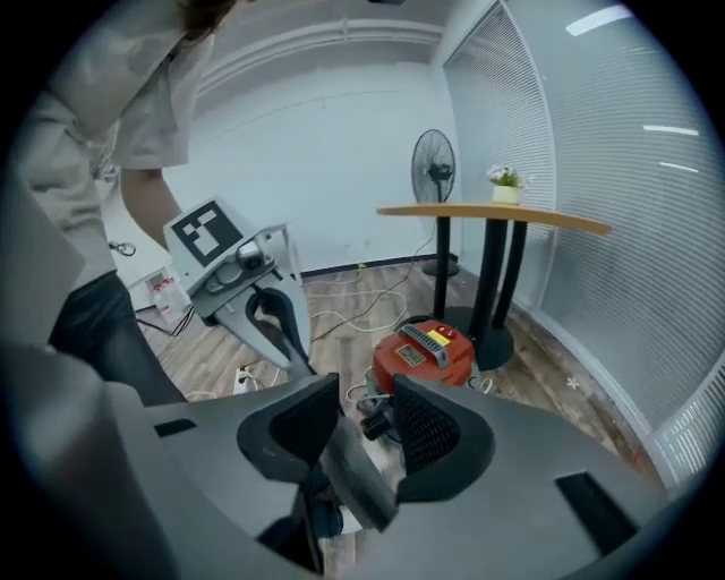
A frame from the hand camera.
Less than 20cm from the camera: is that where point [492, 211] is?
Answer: Nope
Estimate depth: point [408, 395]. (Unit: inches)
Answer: 3.1in
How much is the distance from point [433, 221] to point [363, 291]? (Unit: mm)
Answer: 1234mm
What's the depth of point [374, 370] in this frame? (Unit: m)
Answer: 0.403m
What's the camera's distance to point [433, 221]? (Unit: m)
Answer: 1.909m
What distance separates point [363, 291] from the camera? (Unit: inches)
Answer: 62.9in
